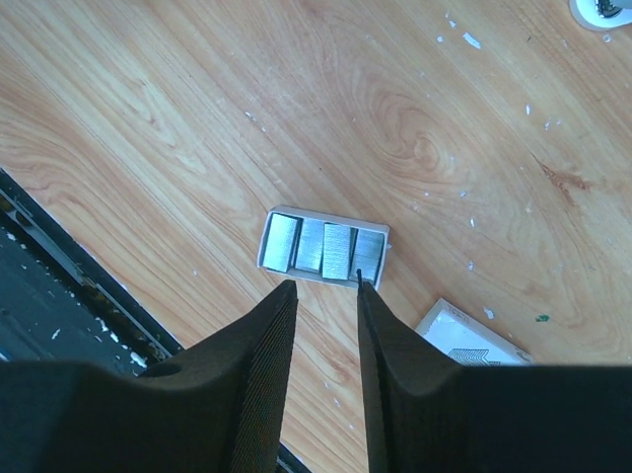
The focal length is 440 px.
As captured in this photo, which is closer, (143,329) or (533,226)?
(533,226)

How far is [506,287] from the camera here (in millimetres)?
203

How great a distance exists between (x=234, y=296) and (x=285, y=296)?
0.112 m

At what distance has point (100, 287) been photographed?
250 millimetres

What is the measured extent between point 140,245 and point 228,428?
190 mm

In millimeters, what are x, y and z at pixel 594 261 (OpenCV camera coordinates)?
(129, 12, 192)

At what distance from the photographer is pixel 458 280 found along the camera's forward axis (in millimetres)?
207

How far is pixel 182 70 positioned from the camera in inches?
8.16

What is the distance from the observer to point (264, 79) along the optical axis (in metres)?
0.201

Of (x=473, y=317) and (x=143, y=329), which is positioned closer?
(x=473, y=317)

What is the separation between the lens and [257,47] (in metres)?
0.198

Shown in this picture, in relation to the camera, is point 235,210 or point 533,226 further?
point 235,210

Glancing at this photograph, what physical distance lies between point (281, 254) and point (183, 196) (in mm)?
61

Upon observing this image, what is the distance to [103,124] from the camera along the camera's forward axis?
0.728 feet

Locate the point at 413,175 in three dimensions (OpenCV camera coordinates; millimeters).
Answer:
(45, -28, 199)

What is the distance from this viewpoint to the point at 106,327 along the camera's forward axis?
0.254 meters

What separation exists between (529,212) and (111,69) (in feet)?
0.683
